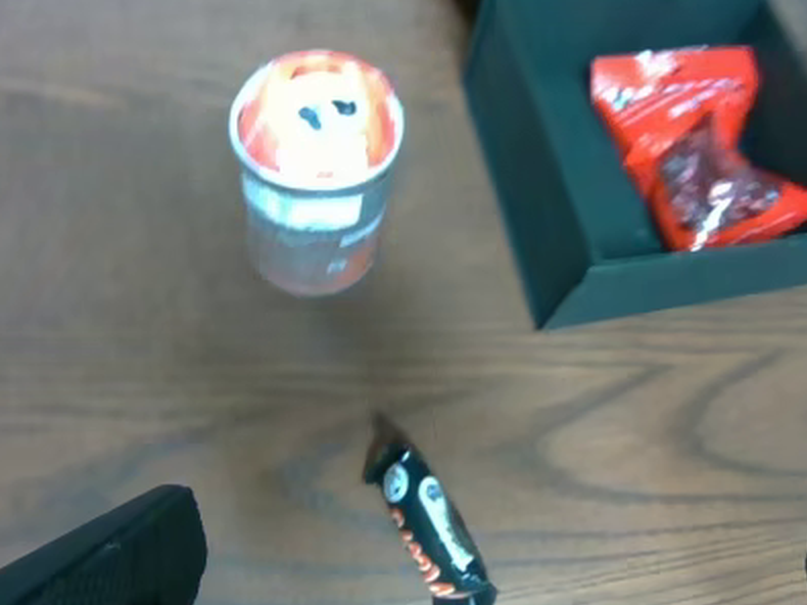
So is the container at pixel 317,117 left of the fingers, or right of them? left
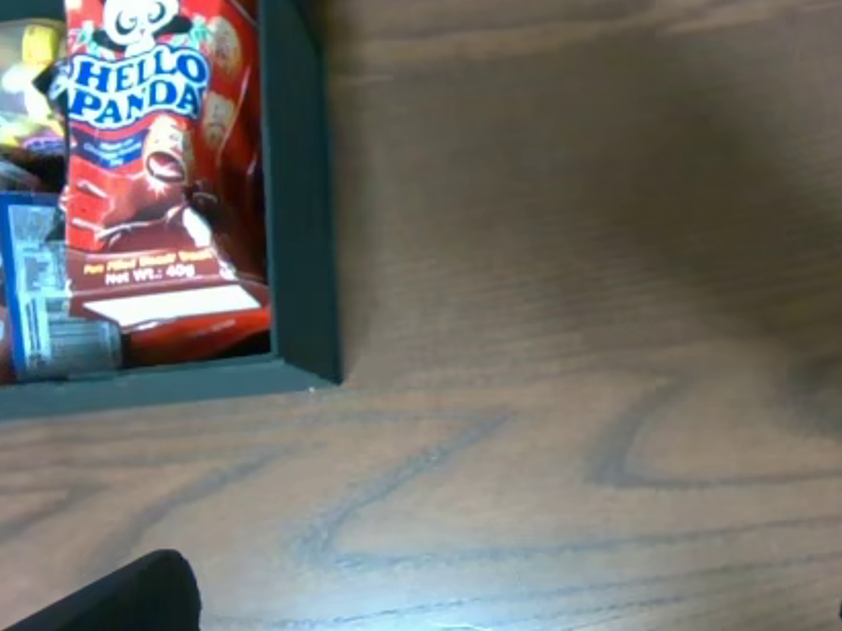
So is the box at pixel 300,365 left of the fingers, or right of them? left
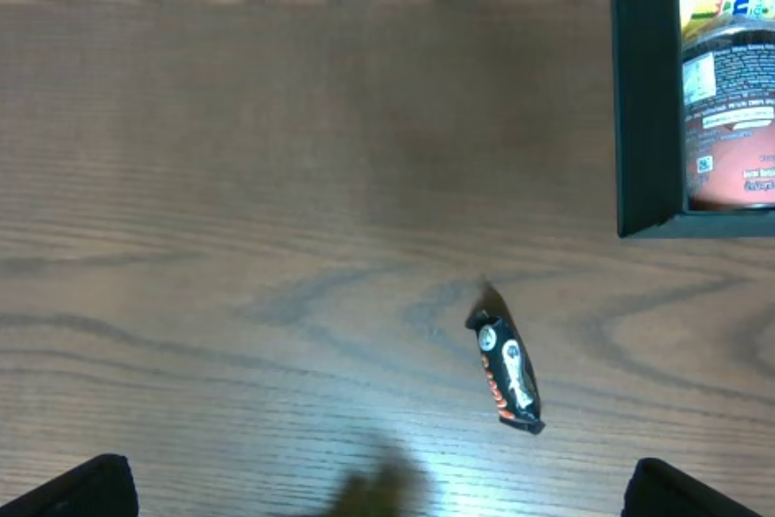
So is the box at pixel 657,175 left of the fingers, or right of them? right
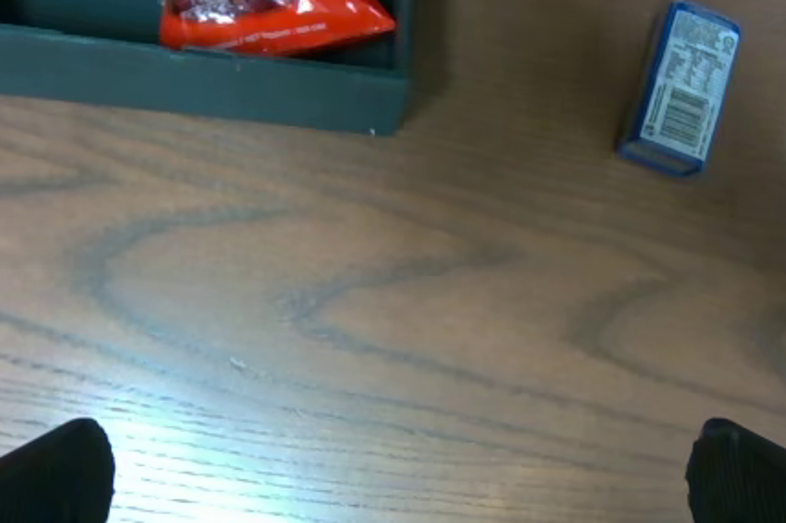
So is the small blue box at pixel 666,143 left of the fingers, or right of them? right
